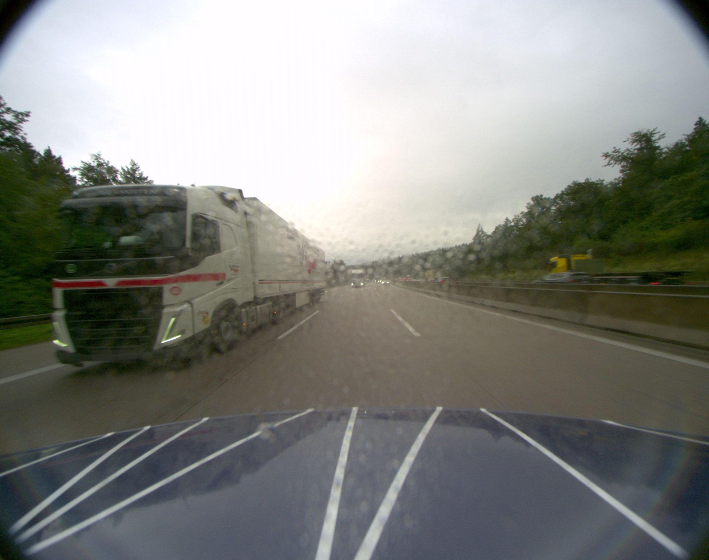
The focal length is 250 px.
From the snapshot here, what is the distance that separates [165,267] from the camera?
4.25 metres

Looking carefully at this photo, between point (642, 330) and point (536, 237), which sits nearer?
point (642, 330)

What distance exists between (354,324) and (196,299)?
5.75 m

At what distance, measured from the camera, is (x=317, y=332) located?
26.5 feet

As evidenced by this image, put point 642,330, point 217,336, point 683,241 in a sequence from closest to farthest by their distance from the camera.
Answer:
point 217,336 → point 642,330 → point 683,241

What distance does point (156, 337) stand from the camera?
4279 millimetres

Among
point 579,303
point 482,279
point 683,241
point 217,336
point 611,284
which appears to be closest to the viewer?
point 217,336

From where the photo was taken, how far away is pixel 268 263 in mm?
7995

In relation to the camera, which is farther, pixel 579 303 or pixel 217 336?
pixel 579 303

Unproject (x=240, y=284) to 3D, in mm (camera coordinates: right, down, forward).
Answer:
(-2932, 34, 6340)

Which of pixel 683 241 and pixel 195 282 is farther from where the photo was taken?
pixel 683 241

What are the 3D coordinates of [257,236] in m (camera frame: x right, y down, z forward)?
(-2.85, -1.35, 7.22)

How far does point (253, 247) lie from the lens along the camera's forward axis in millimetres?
7178

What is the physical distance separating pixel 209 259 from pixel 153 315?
50.8 inches

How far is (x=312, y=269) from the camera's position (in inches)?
589

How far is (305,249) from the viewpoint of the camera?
13.4 m

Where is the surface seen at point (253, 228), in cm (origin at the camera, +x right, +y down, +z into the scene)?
(-294, -155, 714)

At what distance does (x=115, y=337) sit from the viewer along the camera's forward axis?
14.2ft

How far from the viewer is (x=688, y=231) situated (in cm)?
2591

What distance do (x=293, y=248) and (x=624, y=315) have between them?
11.0 m

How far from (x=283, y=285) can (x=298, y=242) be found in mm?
3048

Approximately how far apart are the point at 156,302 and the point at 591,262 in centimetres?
2826

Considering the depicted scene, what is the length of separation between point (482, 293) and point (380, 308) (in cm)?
568
